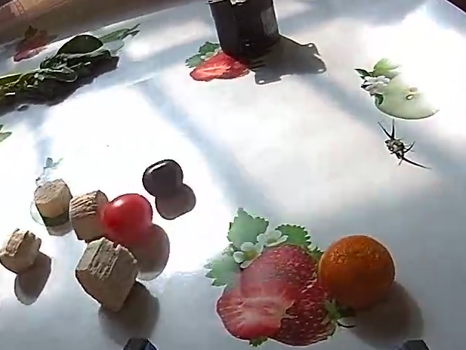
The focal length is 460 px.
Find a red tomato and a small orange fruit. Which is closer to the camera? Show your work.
Red tomato: pixel (128, 216), depth ~ 24.8 cm
Small orange fruit: pixel (354, 267), depth ~ 19.4 cm
Comparison: 19.4 < 24.8
Answer: small orange fruit
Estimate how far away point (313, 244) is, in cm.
23.8
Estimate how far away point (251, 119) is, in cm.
32.5
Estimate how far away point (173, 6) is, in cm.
54.1
